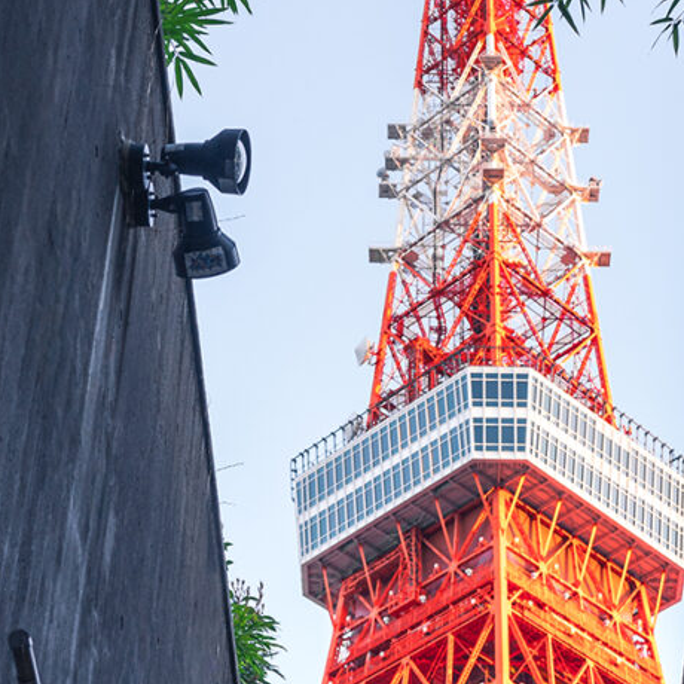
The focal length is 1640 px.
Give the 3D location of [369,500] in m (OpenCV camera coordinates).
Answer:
(0.76, 4.23, 44.44)

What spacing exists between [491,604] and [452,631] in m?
1.16

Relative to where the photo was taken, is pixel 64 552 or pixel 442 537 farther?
pixel 442 537

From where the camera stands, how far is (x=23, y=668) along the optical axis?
330 cm

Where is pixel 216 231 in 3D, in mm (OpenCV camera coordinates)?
(-371, -331, 4920)

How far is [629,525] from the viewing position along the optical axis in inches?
1728

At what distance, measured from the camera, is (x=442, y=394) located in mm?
43409

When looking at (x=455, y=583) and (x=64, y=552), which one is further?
(x=455, y=583)

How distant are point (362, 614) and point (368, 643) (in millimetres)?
2652

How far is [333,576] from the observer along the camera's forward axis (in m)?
45.9

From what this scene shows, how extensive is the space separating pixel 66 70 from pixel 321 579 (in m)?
43.0

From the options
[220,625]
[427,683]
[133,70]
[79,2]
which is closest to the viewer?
[79,2]

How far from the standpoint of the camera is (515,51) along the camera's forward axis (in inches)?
1935

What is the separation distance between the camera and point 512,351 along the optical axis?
147 ft

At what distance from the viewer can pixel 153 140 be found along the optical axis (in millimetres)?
4935

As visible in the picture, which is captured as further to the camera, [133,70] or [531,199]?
[531,199]

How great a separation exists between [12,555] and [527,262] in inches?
1724

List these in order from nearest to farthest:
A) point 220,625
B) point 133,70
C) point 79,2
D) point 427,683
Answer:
point 79,2
point 133,70
point 220,625
point 427,683

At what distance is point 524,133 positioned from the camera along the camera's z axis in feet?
158

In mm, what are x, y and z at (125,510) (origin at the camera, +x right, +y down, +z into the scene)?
(-577, 451, 4527)

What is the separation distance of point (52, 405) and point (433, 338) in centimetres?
4319

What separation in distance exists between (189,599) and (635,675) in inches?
1437

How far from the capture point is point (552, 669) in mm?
39272
